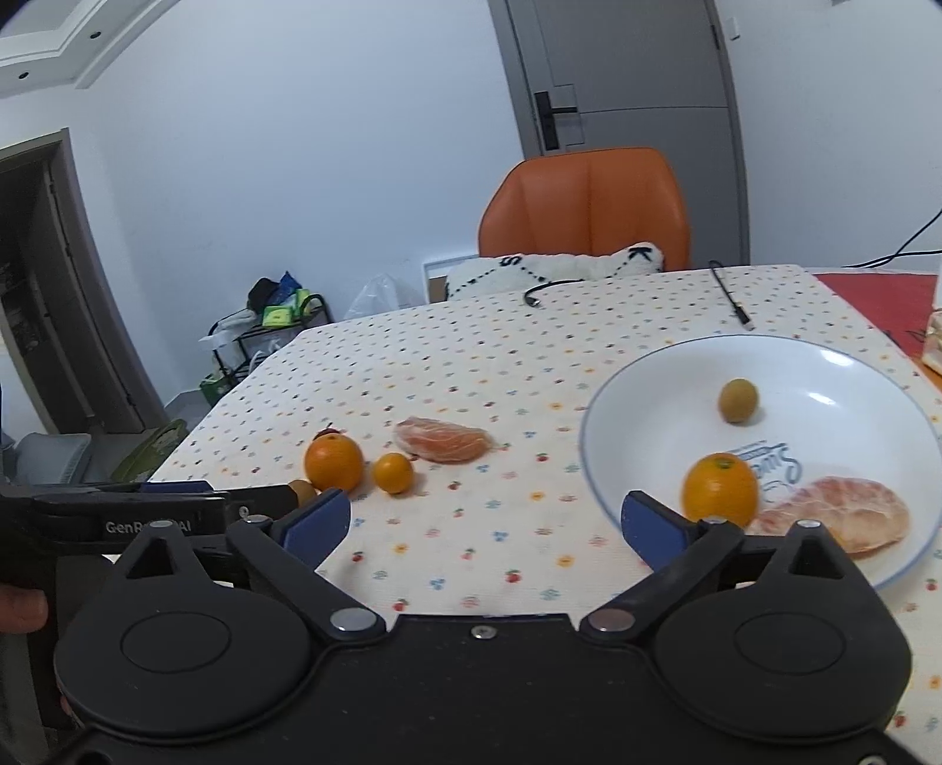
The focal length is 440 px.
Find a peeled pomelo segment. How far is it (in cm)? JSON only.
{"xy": [433, 439], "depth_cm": 27.6}
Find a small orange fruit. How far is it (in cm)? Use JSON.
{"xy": [394, 474], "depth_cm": 25.6}
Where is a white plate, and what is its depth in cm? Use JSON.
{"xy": [829, 415], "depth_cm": 20.9}
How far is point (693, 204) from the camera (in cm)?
148.6
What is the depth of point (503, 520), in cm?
23.0
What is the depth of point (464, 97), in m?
1.407
